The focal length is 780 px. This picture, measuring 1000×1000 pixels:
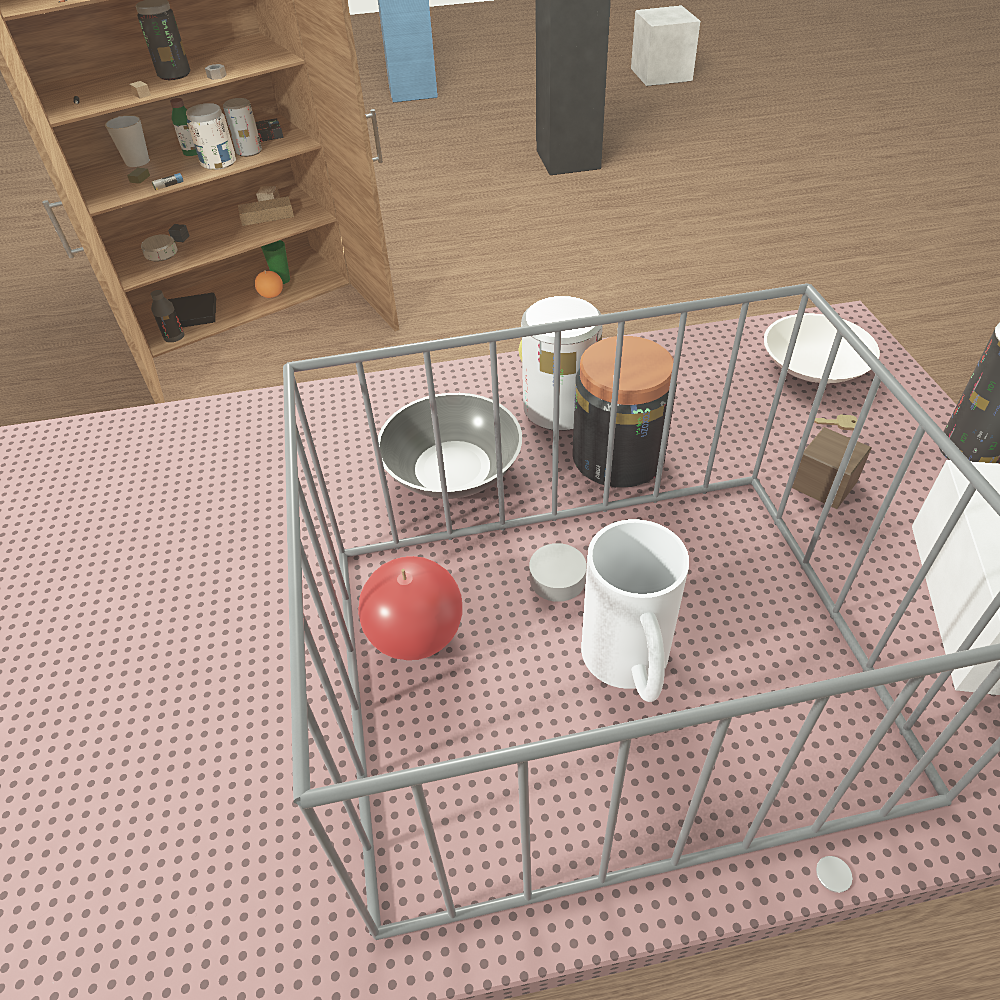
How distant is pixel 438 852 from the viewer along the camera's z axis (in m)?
0.39

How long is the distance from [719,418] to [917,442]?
0.606ft

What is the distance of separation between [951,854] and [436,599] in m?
0.37

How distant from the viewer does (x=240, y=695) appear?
583mm

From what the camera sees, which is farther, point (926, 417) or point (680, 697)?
point (680, 697)

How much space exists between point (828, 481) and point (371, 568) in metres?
0.40

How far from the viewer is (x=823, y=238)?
7.919 feet

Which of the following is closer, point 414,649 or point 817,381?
point 414,649

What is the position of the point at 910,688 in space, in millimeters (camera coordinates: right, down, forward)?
(190, 87, 362)

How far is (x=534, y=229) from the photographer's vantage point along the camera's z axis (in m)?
2.52

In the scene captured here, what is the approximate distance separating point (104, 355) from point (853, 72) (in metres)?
3.19

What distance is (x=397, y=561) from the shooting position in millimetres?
579

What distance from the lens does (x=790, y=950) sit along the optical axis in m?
1.10

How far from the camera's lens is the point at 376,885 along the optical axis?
0.48 metres

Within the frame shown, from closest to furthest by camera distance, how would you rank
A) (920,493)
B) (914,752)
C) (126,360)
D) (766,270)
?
1. (914,752)
2. (920,493)
3. (126,360)
4. (766,270)

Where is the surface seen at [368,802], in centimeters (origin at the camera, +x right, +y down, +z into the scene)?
(-8.7, 20.0, 51.7)

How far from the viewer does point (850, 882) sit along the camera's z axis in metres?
0.48
